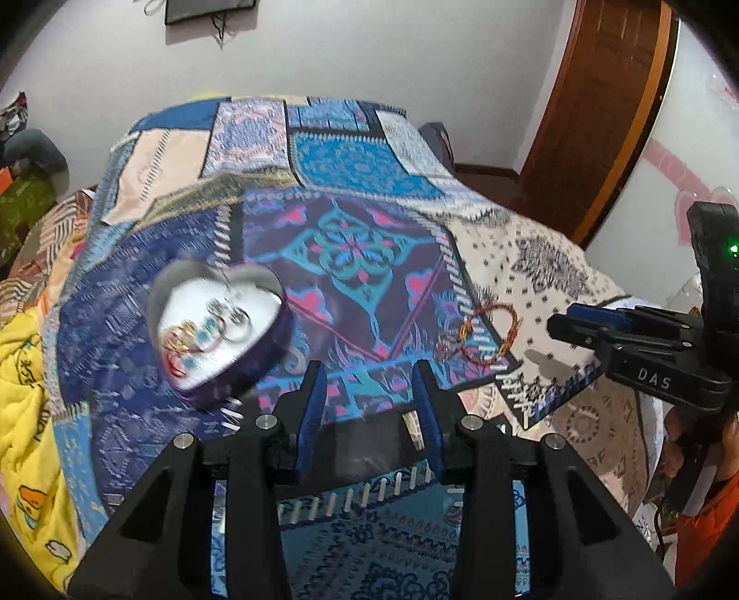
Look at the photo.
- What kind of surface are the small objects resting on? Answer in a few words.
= A patterned patchwork bedspread
- Need to know the nearer one: the purple heart-shaped tin located at (x=222, y=323) or the spot at (x=338, y=81).
= purple heart-shaped tin located at (x=222, y=323)
- Which of these two is further from the camera: the spot at (x=270, y=220), the spot at (x=427, y=73)?
= spot at (x=427, y=73)
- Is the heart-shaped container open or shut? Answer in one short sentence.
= The heart-shaped container is open.
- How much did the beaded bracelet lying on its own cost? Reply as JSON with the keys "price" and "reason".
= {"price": null, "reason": "The photo can't show what the bracelet cost."}
- Checking: how far is the spot at (x=401, y=164) from my camera right now, in cm? Round it. Just the number.
= 55
